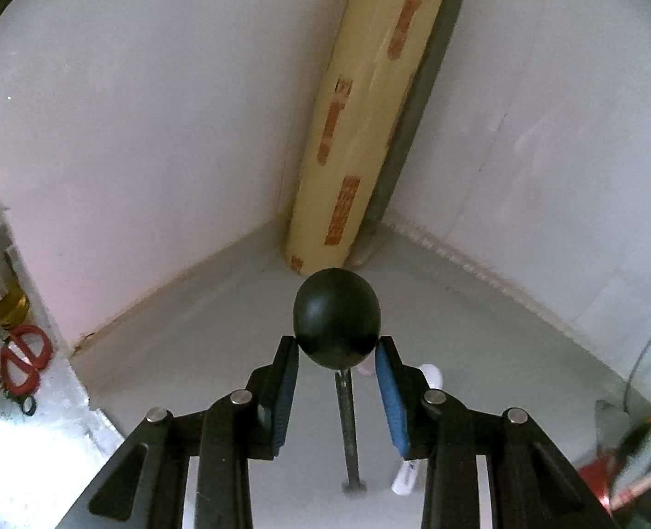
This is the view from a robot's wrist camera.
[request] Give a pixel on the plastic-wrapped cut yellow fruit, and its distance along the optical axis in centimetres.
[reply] Can't see any plastic-wrapped cut yellow fruit
[request] Between the spot at pixel (330,419) and the spot at pixel (539,445), which is further from where the shot was taken?
[reply] spot at pixel (330,419)
[request] How much distance separates the camera from the tan roll at (367,108) (centimetres)? Number only.
[reply] 23.8
[request] How far is the spot at pixel (246,101) to the spot at pixel (341,329) (centimetres)? Number only.
[reply] 20.7
[request] Locate the grey floor and estimate the distance from the camera (centimetres).
[reply] (206,324), 25.8 cm
